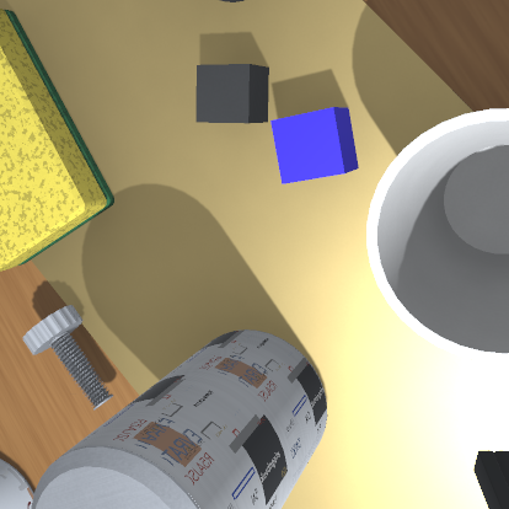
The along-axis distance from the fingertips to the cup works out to 145 mm.
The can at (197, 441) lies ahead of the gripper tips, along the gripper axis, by 74 mm.
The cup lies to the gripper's right.
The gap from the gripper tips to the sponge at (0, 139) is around 235 mm.
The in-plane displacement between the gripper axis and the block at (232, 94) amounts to 8 mm to the right and 1 mm up.
